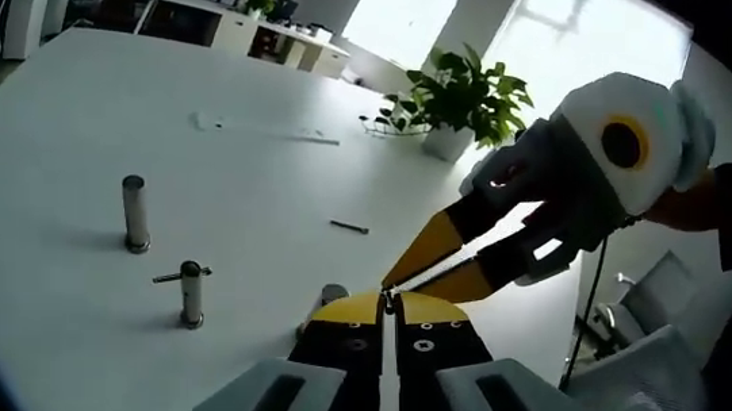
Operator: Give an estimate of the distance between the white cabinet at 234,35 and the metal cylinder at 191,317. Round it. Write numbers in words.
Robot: Two hundred eighty-two centimetres.
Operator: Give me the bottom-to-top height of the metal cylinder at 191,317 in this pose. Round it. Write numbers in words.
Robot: Six centimetres.
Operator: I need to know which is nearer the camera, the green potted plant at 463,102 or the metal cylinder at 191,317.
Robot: The metal cylinder.
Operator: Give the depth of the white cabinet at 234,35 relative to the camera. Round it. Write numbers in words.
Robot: Two hundred twenty-five centimetres.
